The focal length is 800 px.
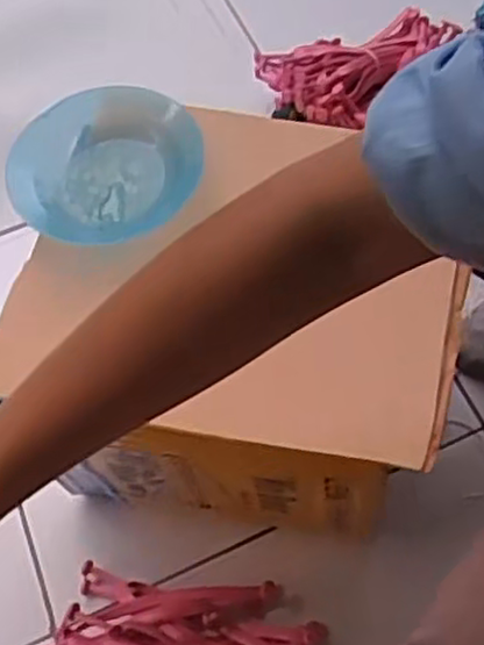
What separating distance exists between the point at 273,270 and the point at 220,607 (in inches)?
16.06

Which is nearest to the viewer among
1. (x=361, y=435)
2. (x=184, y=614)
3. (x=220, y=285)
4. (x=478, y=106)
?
(x=478, y=106)

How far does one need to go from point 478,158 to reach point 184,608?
0.480 metres

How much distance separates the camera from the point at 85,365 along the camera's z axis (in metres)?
0.329

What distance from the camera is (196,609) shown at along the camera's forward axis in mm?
636

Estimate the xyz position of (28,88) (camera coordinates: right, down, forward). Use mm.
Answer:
(-314, -347, 1211)

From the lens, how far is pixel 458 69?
0.863ft

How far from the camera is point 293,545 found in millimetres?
681

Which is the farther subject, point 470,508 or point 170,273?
point 470,508

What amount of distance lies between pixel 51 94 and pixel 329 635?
35.55 inches

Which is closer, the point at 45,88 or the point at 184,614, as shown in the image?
the point at 184,614

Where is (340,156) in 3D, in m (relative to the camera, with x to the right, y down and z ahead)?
(0.038, -0.065, 0.310)

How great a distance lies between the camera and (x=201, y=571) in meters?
0.673

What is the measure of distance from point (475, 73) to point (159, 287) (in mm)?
145

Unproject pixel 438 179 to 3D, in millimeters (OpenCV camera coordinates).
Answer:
(67, -49, 269)

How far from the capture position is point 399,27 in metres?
0.811

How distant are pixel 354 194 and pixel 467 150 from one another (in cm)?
5.3

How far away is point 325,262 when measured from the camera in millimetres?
309

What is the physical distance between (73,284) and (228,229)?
253 millimetres

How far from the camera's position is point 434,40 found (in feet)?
2.586

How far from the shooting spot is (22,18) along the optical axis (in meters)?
1.069

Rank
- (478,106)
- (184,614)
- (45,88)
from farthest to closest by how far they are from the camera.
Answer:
(45,88) → (184,614) → (478,106)
